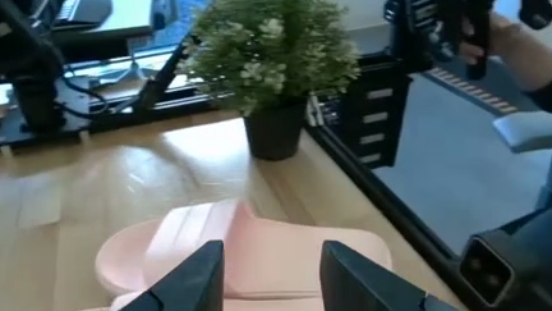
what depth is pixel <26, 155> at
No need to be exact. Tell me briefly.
57 cm or so.
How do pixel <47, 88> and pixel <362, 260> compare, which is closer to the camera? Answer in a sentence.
The nearer one is pixel <362, 260>.
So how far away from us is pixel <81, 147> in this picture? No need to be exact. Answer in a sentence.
I'd say 58 cm.
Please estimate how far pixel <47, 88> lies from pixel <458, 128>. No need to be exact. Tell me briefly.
220 cm or so.
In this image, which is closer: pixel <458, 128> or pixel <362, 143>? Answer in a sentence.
I'd say pixel <362, 143>.
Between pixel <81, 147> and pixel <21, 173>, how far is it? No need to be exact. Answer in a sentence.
They're about 9 cm apart.
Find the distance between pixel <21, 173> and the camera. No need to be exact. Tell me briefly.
Roughly 53 cm from the viewpoint.
